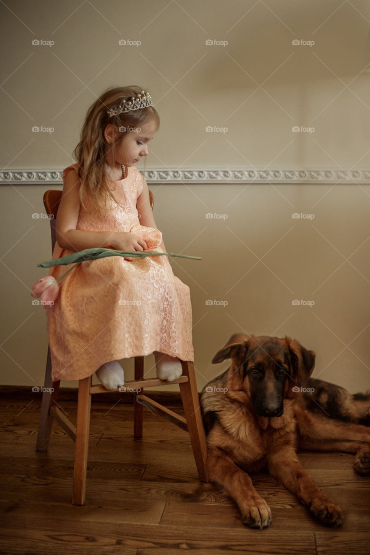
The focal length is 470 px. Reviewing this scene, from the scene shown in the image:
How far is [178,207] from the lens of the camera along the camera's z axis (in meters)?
2.02

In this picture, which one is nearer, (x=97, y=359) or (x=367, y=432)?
(x=97, y=359)

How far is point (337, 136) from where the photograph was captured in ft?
6.36

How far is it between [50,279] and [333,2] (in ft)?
5.15

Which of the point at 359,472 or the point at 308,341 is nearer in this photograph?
the point at 359,472

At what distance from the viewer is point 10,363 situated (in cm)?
214

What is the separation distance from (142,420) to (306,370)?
2.31 ft

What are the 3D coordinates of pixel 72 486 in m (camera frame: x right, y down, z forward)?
(-0.34, 0.62, 1.40)

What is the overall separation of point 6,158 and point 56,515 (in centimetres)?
147

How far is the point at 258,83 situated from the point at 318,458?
4.79 ft

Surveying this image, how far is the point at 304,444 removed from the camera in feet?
5.47

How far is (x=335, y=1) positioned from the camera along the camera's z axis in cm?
188

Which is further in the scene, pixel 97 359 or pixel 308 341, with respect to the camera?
pixel 308 341

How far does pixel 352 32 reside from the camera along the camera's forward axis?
1890mm

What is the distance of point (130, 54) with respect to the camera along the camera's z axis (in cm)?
195

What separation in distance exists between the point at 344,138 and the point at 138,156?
3.12 feet

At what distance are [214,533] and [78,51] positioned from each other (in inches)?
72.8

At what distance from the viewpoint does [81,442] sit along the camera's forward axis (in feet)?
4.25

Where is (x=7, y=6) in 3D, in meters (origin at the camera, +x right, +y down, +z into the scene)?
(-0.75, -1.14, 1.98)

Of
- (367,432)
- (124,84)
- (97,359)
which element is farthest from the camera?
(124,84)

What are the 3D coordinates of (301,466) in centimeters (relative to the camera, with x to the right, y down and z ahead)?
(36, 58, 143)

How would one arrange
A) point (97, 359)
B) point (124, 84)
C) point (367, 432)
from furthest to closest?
point (124, 84), point (367, 432), point (97, 359)

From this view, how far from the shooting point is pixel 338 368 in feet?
6.72
